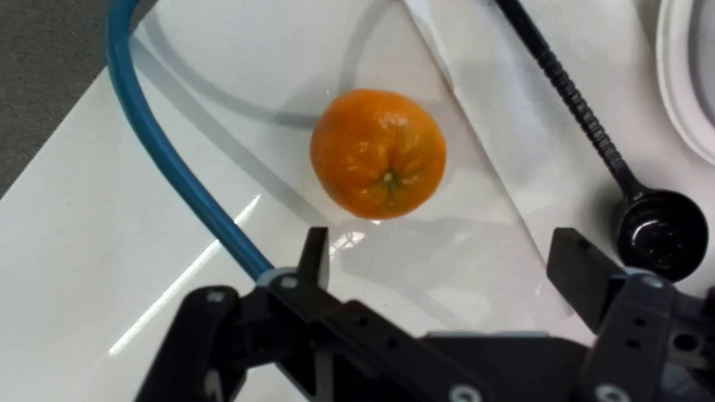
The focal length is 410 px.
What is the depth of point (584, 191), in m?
0.198
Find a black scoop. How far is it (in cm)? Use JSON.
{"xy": [662, 234], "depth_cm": 18.9}
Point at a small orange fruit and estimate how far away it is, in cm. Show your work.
Position in the image: (377, 153)
Opposite edges: (323, 113), (432, 195)
Size in pixels = √((432 - 323)² + (195 - 113)²) = 136 px
True size ≈ 5.5 cm
Depth = focal length · true size / size in pixels = 410 · 5.5 / 136 = 16.6 cm
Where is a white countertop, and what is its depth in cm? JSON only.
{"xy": [73, 251], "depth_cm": 19.8}
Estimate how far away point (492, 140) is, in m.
0.187
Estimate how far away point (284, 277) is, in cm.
11.6
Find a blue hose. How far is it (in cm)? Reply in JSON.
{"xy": [167, 167], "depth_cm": 13.7}
